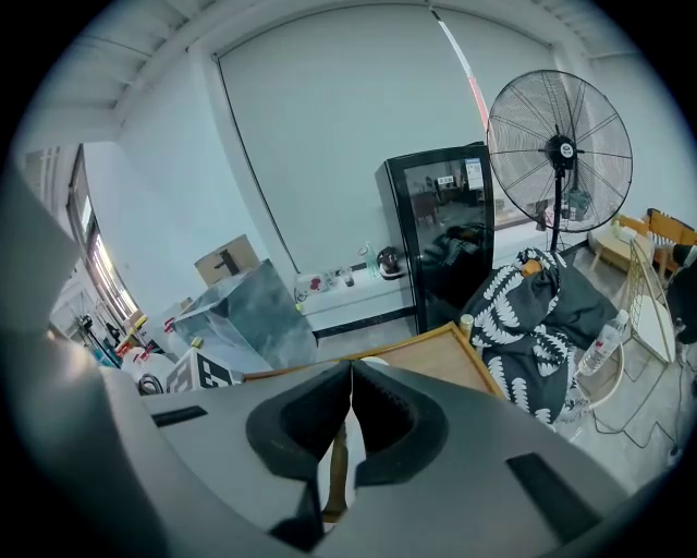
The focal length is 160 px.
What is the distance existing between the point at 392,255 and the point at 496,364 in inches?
34.23

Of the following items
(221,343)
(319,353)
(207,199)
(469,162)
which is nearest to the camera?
(469,162)

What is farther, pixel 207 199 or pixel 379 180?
pixel 207 199

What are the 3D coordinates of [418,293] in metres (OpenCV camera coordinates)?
(0.291, 0.055, 0.686)

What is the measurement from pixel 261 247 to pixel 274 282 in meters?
0.246

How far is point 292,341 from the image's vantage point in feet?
3.256

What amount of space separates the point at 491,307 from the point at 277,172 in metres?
1.389

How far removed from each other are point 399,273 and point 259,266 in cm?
88.8

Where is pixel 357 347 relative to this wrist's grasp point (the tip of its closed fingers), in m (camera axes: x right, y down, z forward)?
(0.049, 0.449, 1.089)

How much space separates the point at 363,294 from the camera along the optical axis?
1.179m

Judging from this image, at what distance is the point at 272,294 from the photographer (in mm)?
933

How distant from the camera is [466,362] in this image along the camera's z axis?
24.8 centimetres

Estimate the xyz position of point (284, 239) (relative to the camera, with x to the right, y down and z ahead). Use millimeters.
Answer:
(-518, -323, 1185)

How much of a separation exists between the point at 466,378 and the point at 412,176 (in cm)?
56.3

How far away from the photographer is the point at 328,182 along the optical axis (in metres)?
0.997

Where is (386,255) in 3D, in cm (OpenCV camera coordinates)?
(23.9, -18.1, 113.5)

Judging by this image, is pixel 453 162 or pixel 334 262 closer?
pixel 453 162

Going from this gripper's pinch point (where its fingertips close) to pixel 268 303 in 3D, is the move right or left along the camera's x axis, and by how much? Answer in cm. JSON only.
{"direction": "left", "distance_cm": 47.2}

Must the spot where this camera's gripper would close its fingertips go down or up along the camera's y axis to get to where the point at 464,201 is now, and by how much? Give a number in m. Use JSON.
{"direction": "up", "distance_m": 0.343}

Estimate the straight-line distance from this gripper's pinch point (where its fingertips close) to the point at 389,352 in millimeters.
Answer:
257

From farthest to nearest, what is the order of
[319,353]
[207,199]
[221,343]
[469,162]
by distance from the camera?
[319,353], [207,199], [221,343], [469,162]

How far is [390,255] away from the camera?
111.2cm

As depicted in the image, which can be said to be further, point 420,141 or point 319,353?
point 319,353

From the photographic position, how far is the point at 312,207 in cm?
107.7

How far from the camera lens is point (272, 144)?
85.2cm

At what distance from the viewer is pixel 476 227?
0.536 metres

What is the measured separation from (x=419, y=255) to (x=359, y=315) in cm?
79.4
